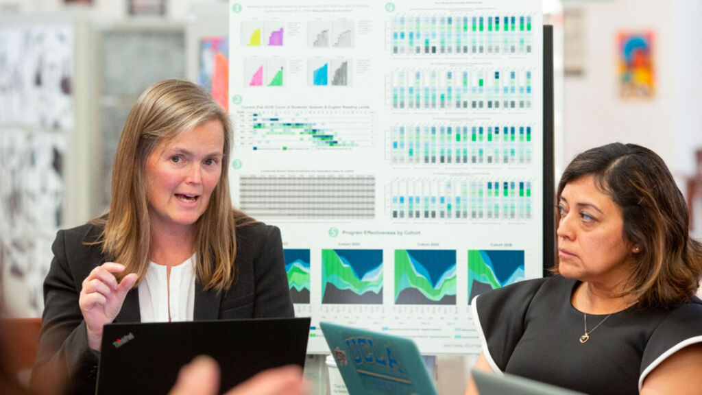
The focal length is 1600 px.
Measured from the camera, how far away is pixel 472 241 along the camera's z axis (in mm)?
5312

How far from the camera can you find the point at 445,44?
5.33 meters

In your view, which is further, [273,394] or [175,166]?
[175,166]

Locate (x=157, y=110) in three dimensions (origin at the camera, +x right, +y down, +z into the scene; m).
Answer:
(-0.53, -0.24, 4.35)

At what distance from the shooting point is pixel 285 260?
537cm

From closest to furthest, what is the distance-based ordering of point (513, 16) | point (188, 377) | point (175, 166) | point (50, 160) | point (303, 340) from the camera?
point (188, 377) < point (303, 340) < point (175, 166) < point (513, 16) < point (50, 160)

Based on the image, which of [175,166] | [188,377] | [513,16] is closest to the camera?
[188,377]

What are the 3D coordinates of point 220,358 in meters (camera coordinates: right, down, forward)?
(-0.27, 0.33, 3.29)

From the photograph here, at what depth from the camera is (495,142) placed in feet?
17.4

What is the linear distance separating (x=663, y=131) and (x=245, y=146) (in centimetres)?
819

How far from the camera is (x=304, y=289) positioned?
5.34 meters

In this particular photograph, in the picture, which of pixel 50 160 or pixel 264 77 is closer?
pixel 264 77

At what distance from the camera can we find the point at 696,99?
43.3 feet

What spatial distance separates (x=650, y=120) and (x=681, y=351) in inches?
373

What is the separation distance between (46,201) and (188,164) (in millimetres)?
3400

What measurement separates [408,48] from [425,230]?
61cm

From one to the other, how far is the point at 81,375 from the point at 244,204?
4.83ft

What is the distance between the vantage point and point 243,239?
15.2ft

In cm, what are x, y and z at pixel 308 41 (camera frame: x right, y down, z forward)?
(-14, -53, 539)

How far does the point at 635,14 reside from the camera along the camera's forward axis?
13031mm

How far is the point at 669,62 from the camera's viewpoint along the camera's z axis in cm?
1307

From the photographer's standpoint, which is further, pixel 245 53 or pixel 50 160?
pixel 50 160

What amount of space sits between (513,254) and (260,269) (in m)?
1.06
